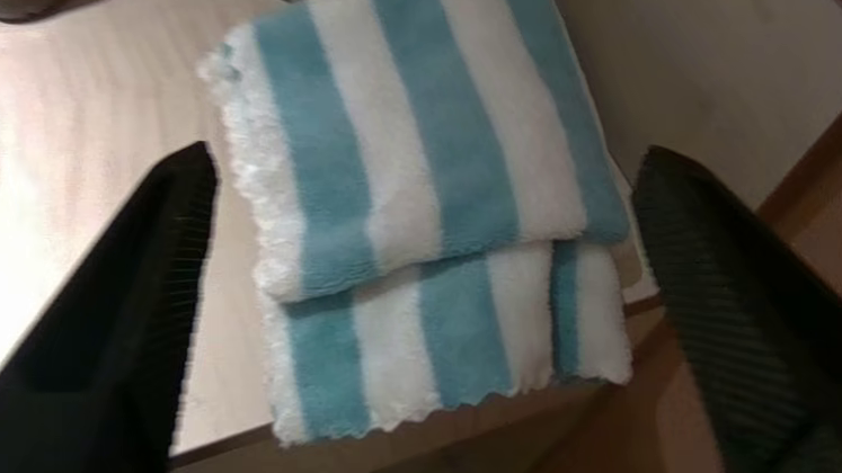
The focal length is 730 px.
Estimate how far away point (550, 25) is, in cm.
34.4
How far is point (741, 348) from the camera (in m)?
0.09
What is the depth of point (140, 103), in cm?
39.7
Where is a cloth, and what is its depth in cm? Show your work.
Pixel: (425, 161)
Edge pixels: (255, 226), (609, 154)
Apparent span = sqrt((609 - 255)**2 + (226 - 154)**2) = 361 px
True span ~ 15.8 cm
Depth = focal length * true span / apparent span = 730 * 15.8 / 361 = 32.0 cm
